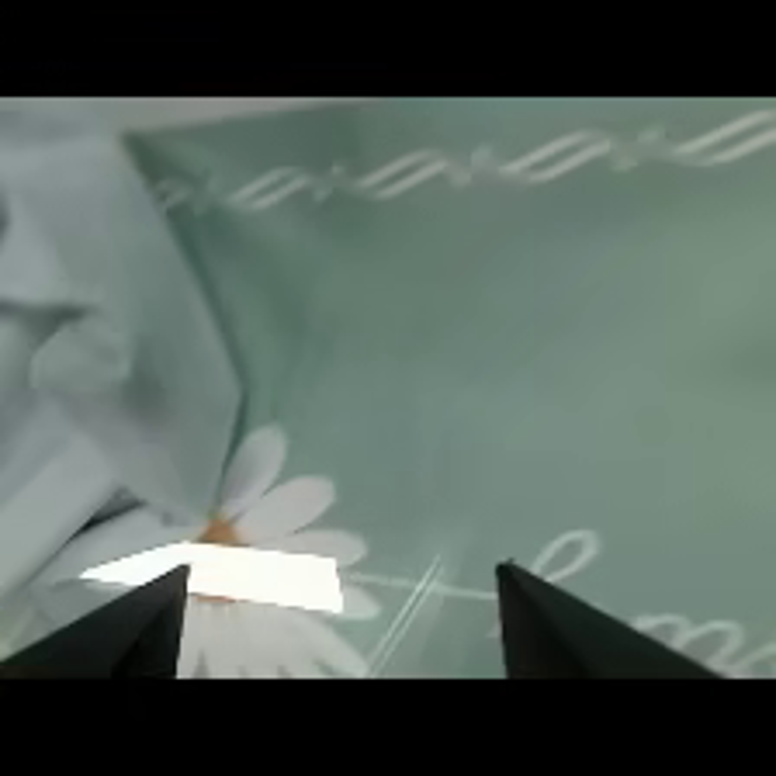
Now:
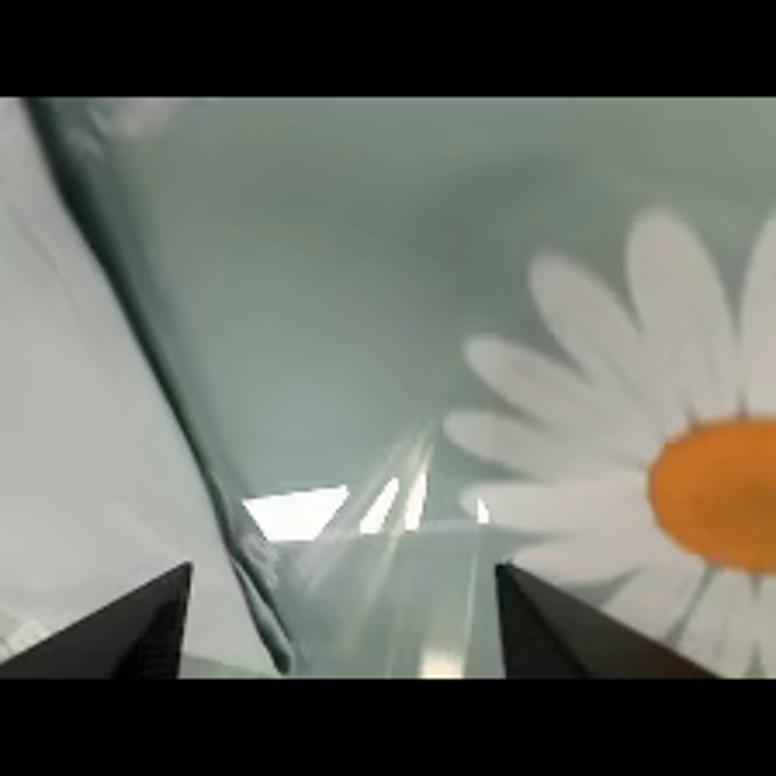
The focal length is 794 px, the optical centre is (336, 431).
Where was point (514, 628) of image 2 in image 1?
on the gripper
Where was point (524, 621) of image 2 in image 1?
on the gripper
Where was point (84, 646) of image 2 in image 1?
on the gripper
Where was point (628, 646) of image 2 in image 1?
on the gripper
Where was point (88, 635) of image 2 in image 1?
on the gripper
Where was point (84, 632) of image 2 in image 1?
on the gripper
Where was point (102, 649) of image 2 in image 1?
on the gripper
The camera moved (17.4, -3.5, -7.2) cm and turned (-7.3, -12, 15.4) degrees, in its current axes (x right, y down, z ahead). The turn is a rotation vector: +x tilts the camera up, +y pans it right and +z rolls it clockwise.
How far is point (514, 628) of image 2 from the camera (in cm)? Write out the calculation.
In image 1: it moves with the camera, so can't triangulate
Depth ≈ 18.1 cm
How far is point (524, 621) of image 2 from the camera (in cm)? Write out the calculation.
In image 1: it moves with the camera, so can't triangulate
Depth ≈ 17.5 cm
